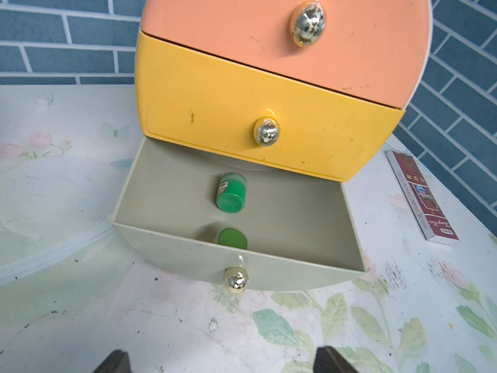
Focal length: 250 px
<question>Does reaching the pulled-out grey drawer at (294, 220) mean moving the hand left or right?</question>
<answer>Right</answer>
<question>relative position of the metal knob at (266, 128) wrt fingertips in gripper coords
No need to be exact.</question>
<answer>1 inch right; 2 inches up; 6 inches forward</answer>
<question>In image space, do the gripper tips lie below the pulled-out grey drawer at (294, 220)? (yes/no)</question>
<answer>Yes</answer>
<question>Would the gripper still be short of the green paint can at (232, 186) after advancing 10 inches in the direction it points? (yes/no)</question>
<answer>No</answer>
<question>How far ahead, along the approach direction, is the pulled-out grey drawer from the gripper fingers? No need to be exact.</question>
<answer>8 inches</answer>
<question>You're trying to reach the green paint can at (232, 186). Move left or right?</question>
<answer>Right</answer>
